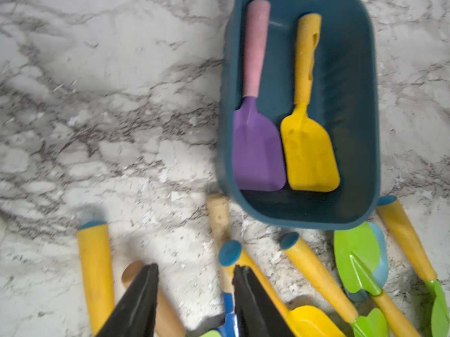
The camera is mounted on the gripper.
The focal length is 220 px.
Left of the end effector or right of it, where's the green leaf-bladed shovel at 358,252?
right

Approach-axis distance from fingertips to the pink handle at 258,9, please. Give it in m. Roughly is fine.
0.22 m

From the tips of the fingers, how far is it to the yellow shovel at 310,158? Give it in m. Roughly is fine.
0.22 m

Give the lateral move that would center the gripper on the purple shovel at 258,150. Give it in m. Roughly is fine.
0.07 m right

How much further along its pointing direction must the tool tip go to reach the level of the purple shovel at 258,150? Give it in m. Roughly is fine.
0.16 m

